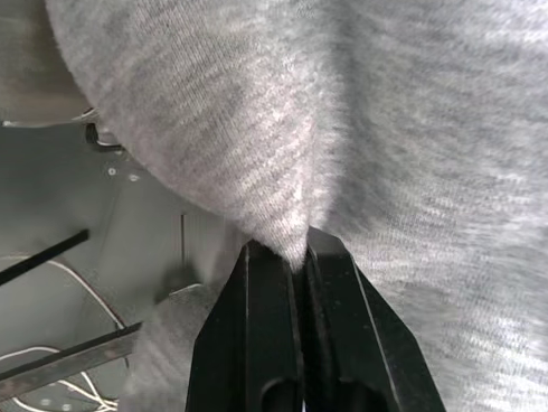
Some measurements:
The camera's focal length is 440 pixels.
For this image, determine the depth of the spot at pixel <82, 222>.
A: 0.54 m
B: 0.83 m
B
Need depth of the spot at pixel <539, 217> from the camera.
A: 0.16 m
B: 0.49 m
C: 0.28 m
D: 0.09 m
D
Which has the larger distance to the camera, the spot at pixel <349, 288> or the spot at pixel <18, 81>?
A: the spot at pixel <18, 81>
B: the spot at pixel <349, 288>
A
